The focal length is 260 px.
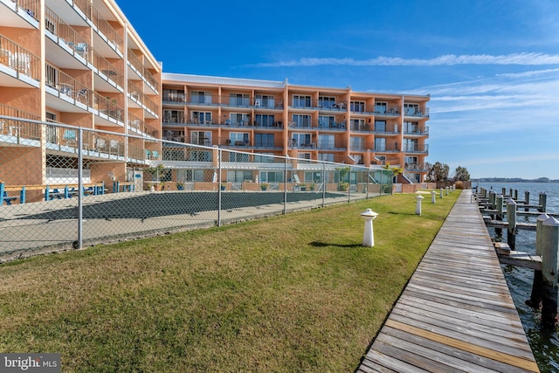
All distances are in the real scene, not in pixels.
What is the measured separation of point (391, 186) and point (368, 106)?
71.0 feet

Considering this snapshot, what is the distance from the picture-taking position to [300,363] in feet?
8.04

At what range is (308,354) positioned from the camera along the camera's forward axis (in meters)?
2.59

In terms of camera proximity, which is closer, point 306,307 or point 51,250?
point 306,307

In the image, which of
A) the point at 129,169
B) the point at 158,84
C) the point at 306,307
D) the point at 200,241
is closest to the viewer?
the point at 306,307

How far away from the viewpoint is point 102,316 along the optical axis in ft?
9.33

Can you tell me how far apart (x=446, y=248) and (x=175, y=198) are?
13543 millimetres

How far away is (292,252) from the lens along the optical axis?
5.19 metres

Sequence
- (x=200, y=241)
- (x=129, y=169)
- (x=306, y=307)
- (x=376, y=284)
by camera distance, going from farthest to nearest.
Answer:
(x=129, y=169) → (x=200, y=241) → (x=376, y=284) → (x=306, y=307)

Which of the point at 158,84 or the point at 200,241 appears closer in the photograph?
the point at 200,241

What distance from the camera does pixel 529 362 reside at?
2600mm

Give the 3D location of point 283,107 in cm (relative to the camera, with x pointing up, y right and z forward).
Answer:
(1096, 54, 3519)

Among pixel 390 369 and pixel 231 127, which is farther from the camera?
pixel 231 127

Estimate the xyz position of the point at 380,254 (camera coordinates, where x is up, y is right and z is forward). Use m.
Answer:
(-1.47, 2.17, 5.50)

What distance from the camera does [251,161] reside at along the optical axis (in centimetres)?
2939

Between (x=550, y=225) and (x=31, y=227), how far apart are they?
11438mm

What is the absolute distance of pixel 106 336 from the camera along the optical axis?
259 centimetres

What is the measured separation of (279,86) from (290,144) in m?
8.43

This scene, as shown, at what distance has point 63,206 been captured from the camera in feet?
31.8

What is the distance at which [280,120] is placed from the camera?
3578 cm

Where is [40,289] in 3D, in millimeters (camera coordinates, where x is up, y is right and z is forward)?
(-1273, -2950, 3152)

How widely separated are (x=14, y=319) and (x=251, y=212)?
6.43 meters

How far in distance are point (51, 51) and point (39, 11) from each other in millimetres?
2510
